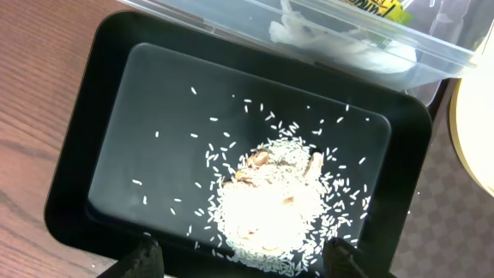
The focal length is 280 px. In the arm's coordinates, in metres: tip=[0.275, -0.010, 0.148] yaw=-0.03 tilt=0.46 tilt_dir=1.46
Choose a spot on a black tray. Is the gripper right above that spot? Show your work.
Black tray: pixel (155, 58)
Where the gripper would land: (231, 193)
Gap right in the picture ≈ -0.070 m
Gap up in the picture ≈ 0.120 m
Picture right, in the arm's axes = (cos(yaw), sin(yaw)) = (cos(-0.03), sin(-0.03)) = (1.000, -0.030)
Picture up, in the arm's axes = (-sin(yaw), cos(yaw)) = (0.030, 1.000)
Move = gap right × picture right + gap up × picture up = -0.070 × (1.000, -0.030) + 0.120 × (0.030, 1.000) = (-0.066, 0.122) m
Goal = tip + move = (0.275, -0.010) + (-0.066, 0.122) = (0.209, 0.112) m
Length of the move = √((-0.066)² + 0.122²) = 0.139 m
Lined up (within 0.02 m)? 0.139 ≥ 0.02, so no
